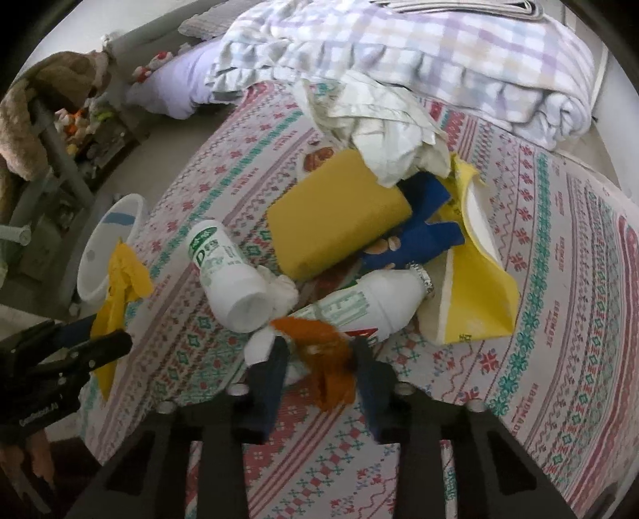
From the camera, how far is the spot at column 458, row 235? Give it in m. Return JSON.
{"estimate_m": 0.127}

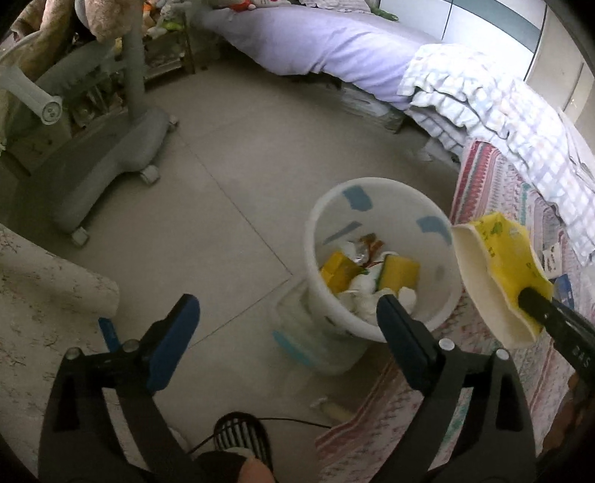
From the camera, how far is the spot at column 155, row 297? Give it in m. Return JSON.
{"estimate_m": 0.458}

